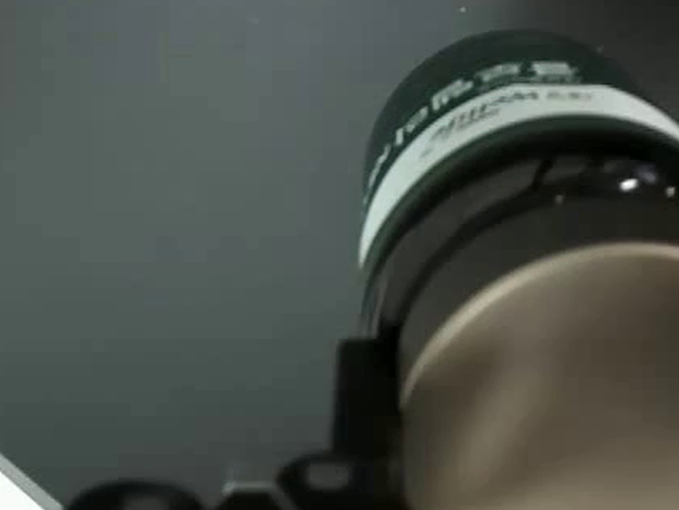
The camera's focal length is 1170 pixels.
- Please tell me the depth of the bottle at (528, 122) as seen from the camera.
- about 17.4 cm
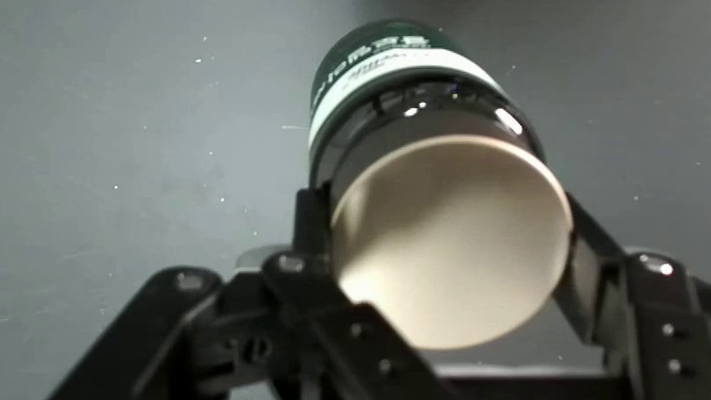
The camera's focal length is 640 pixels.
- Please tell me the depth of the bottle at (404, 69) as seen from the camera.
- about 18.1 cm
